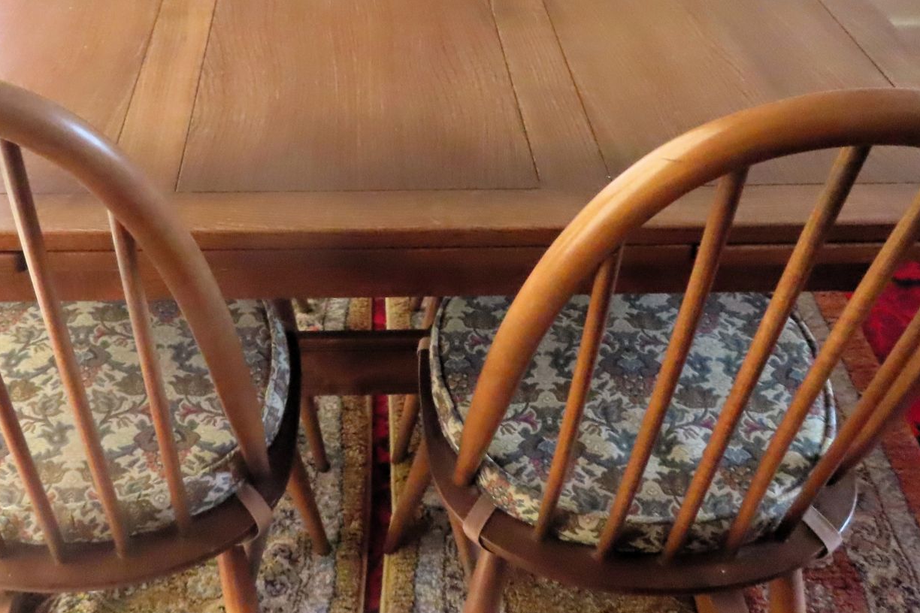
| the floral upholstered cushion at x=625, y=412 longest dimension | 0.40 m |
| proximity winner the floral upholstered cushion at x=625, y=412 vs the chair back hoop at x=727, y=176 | the chair back hoop |
